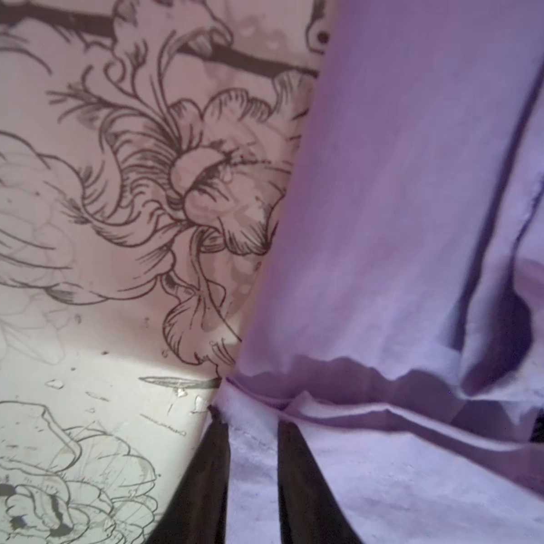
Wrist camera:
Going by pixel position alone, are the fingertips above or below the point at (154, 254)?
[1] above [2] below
2
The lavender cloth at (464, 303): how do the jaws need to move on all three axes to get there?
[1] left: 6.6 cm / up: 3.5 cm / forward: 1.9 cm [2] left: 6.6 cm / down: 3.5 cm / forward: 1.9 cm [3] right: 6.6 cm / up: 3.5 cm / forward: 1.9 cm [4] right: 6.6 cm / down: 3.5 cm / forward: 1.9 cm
3
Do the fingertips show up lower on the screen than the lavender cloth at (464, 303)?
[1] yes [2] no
1
